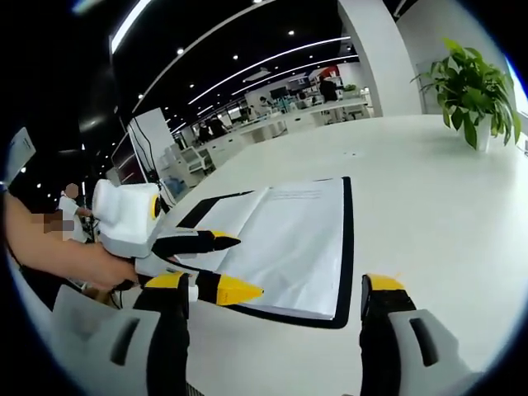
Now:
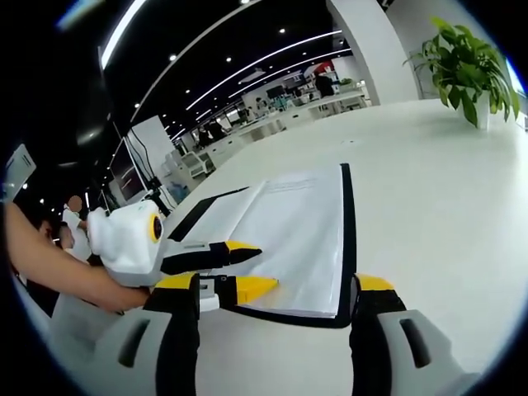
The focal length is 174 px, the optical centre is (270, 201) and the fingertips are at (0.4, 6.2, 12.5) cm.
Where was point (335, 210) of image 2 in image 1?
[336, 221]
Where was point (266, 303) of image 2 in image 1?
[268, 302]
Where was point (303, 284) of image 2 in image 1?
[305, 286]
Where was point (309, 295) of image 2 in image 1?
[310, 297]
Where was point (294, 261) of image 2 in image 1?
[296, 265]
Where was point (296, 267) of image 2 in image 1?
[298, 270]
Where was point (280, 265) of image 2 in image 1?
[282, 267]
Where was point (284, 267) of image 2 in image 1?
[286, 270]
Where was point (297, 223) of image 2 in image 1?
[300, 230]
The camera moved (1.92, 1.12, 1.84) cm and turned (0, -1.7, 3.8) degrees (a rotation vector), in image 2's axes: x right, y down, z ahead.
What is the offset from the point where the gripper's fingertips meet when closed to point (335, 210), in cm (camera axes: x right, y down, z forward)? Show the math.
In image 1: (336, 221)
Lens distortion: small
With the camera's turn undone = (336, 221) rotated by (0, 1.7, -3.8) degrees = (343, 217)
Shift in x = 343 - 335 = 8 px, too small to triangulate
Depth by eye: about 23.3 cm
Right of the camera: about 9.1 cm
Down from the camera: about 1.3 cm
From the fingertips = (right, down, depth) - fingertips = (9.1, 1.3, 23.3) - (0.4, 6.2, 12.5) = (8.7, -4.9, 10.8) cm
Between the fingers? no
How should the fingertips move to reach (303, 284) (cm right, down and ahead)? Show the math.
In image 1: (305, 286)
Lens distortion: too large to triangulate
Depth by eye: about 15.9 cm
Right of the camera: about 3.3 cm
Down from the camera: about 8.3 cm
From the fingertips = (right, down, depth) - fingertips = (3.3, 8.3, 15.9) - (0.4, 6.2, 12.5) = (2.9, 2.1, 3.4) cm
Between the fingers? no
